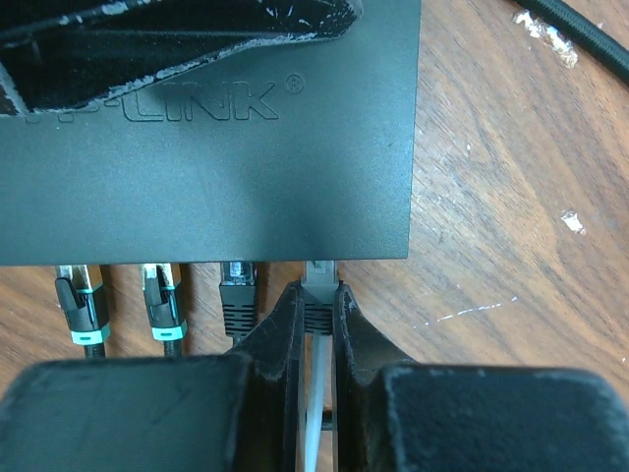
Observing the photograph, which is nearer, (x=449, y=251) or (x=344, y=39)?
(x=344, y=39)

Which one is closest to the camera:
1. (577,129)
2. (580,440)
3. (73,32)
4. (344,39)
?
(580,440)

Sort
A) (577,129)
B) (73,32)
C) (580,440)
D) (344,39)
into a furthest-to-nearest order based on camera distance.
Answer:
(577,129) > (344,39) > (73,32) > (580,440)

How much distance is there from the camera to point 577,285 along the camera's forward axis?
0.520ft

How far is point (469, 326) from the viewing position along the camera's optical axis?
0.534 ft

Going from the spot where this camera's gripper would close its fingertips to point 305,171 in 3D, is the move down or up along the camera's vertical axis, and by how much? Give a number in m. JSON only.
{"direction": "up", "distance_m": 0.039}

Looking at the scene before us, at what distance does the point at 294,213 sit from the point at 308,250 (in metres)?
0.01

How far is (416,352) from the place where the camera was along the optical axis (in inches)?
6.51

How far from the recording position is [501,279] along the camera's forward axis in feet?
0.52

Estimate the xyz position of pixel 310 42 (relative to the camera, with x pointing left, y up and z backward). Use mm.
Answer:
(3, 55, -107)

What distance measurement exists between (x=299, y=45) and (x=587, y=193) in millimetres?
121

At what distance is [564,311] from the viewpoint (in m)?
0.16

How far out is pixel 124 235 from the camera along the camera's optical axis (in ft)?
0.40

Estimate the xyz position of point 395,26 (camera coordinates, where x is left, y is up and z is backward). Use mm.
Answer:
(-20, 60, -106)

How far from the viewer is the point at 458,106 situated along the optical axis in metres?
0.14

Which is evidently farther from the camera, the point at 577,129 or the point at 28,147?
the point at 577,129

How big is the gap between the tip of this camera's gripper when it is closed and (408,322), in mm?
42

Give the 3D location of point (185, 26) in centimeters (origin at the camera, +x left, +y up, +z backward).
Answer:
(2.9, 4.6, -8.1)

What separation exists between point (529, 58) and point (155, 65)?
0.401 ft

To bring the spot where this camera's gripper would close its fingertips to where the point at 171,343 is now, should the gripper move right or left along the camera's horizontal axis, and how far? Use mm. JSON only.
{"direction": "left", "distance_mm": 57}

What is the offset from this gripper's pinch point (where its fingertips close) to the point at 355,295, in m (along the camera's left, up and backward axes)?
(-0.015, -0.004, -0.007)

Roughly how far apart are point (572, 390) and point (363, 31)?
0.337 ft

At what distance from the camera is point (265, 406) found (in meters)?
0.05

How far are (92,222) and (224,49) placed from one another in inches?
2.75

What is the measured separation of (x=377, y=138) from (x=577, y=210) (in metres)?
0.09

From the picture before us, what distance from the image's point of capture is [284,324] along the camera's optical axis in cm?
10.0

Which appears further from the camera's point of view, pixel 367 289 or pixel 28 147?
pixel 367 289
